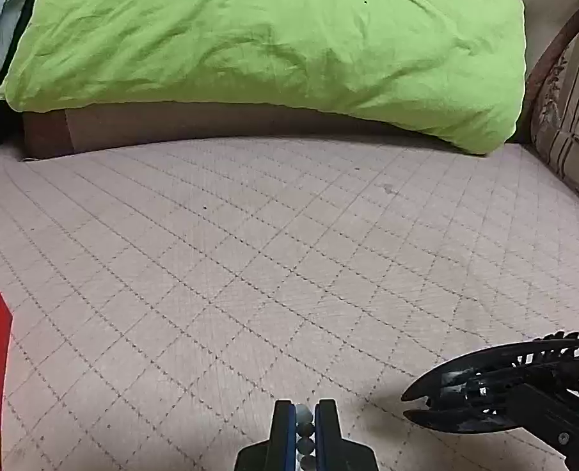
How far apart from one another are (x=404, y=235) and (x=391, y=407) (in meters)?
0.186

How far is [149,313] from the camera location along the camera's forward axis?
281mm

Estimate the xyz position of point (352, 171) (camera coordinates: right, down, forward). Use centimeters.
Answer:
(7.4, -7.8, 46.5)

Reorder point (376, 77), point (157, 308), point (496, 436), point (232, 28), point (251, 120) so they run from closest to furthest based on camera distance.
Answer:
1. point (496, 436)
2. point (157, 308)
3. point (232, 28)
4. point (376, 77)
5. point (251, 120)

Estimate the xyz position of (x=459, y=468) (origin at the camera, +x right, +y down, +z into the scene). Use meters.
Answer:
(0.106, 0.140, 0.195)

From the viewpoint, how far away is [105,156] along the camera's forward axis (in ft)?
1.595

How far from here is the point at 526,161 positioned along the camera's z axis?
57.4cm

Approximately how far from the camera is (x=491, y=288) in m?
0.326

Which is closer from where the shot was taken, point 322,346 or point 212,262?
point 322,346

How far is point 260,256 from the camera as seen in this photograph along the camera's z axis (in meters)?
0.339

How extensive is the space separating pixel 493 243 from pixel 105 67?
0.478m

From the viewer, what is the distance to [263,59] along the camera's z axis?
427 mm

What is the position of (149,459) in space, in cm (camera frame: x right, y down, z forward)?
(-8.5, 12.7, 19.3)

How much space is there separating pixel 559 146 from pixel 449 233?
1.223 feet

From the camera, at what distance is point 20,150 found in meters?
0.517

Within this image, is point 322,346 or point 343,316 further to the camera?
point 343,316

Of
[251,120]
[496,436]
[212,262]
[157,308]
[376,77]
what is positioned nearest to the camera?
[496,436]

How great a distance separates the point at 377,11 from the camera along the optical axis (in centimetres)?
43.5

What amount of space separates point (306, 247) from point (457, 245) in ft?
0.498

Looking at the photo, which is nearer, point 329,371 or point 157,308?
point 329,371

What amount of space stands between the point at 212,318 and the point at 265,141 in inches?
11.93

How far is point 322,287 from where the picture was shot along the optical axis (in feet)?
1.034

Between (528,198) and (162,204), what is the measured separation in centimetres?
45.6
